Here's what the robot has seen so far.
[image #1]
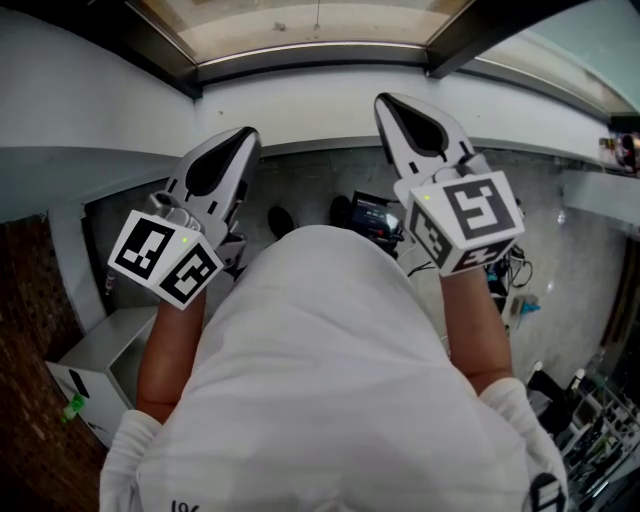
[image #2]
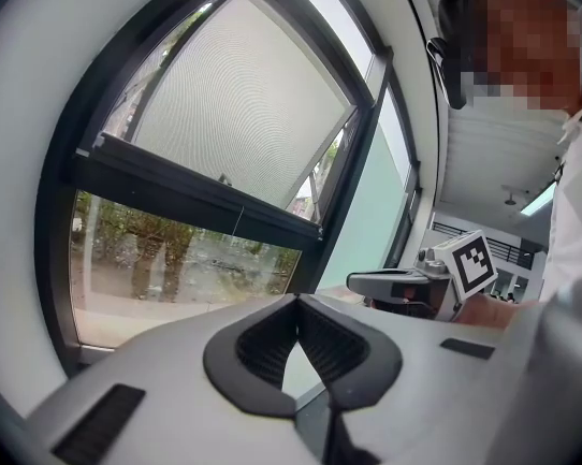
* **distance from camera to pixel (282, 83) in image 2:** 53.2 centimeters
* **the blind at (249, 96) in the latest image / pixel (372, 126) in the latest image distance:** 62.7 centimeters
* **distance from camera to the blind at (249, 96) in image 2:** 51.4 centimeters
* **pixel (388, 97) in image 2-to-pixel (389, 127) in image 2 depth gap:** 18.0 centimeters
